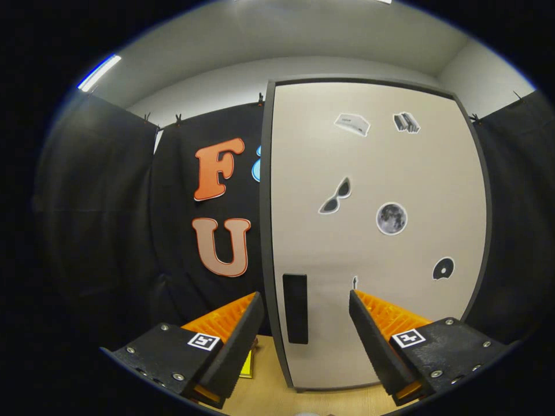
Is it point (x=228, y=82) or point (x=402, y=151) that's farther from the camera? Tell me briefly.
Between point (x=228, y=82) and point (x=402, y=151), the more distant from the lens is point (x=228, y=82).

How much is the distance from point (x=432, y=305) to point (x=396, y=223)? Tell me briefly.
Point (x=432, y=305) and point (x=396, y=223) sit about 16.0 cm from each other.

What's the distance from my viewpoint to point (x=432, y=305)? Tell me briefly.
Point (x=432, y=305) sits 16.4 cm from the camera.

